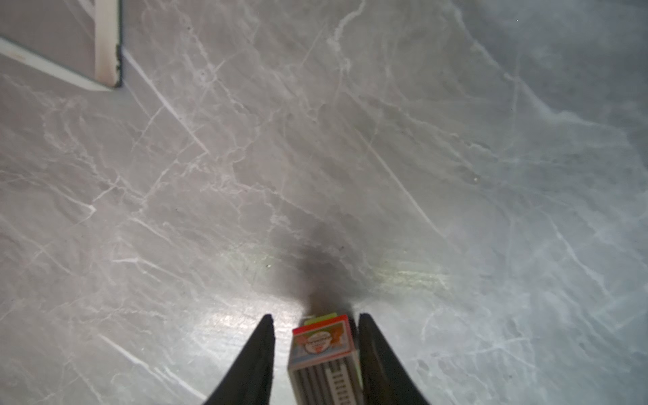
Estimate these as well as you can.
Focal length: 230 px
### How much is the distance from the toy truck at [324, 353] to the surface at [272, 198], in inches?
2.8

### How much is the distance from the surface at [301, 241] to the surface at [528, 150], in inches?
4.9

### How much is the distance from the surface at [70, 389] to the surface at [429, 297], in inches?
8.2

### How much is the distance from the surface at [151, 59] to the surface at [403, 326], in inches?
7.4

